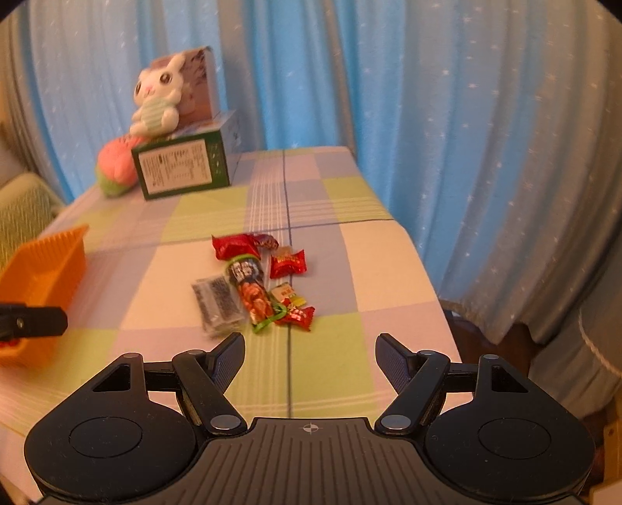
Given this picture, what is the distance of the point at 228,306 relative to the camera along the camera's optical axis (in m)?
0.309

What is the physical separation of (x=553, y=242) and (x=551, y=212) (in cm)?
10.2

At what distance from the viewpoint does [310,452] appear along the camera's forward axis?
0.159 feet

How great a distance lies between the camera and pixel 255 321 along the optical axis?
0.300 metres

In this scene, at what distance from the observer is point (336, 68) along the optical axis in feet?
1.971

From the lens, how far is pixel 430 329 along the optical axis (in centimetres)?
28.9

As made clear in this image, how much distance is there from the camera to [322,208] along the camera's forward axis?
0.486 metres

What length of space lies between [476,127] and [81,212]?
1.103 meters

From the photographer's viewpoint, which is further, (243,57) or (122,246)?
(243,57)

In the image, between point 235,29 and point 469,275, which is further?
point 469,275

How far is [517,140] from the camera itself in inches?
25.16

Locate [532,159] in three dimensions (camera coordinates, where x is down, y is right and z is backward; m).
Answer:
(-0.335, 0.681, -0.654)

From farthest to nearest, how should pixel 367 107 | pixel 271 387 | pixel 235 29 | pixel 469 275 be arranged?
pixel 469 275, pixel 367 107, pixel 235 29, pixel 271 387

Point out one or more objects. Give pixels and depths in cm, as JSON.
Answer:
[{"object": "snacks", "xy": [258, 283], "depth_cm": 33.2}]

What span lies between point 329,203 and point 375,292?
21.8cm

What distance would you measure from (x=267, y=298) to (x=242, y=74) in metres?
0.647

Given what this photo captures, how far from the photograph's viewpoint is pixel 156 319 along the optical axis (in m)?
0.319

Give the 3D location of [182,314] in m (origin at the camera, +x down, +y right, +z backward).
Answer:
(0.055, -0.153, -0.326)
